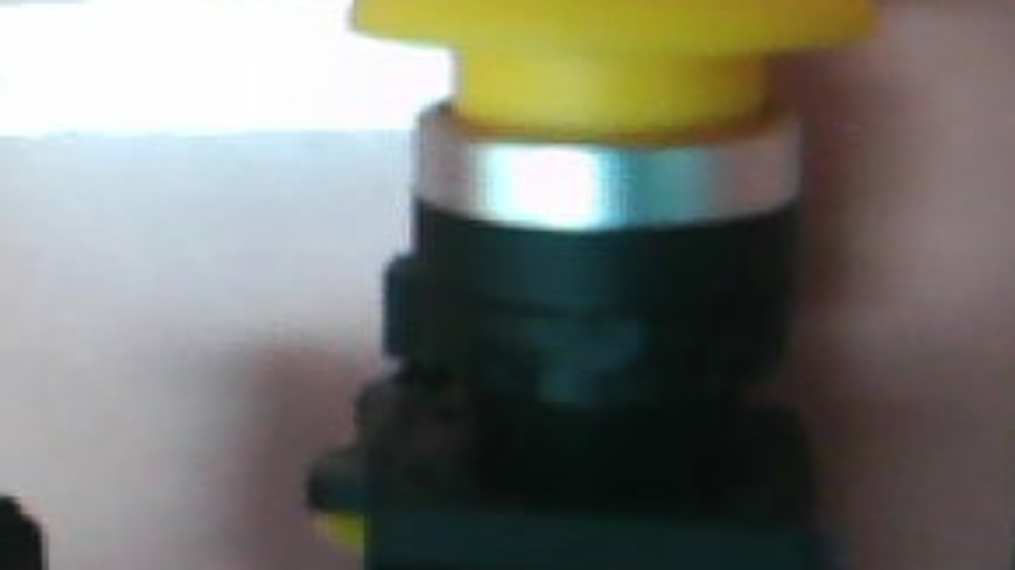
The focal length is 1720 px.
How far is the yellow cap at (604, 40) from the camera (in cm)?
12.7
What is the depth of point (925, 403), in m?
0.15
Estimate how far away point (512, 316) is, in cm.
12.0
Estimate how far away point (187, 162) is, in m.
0.16
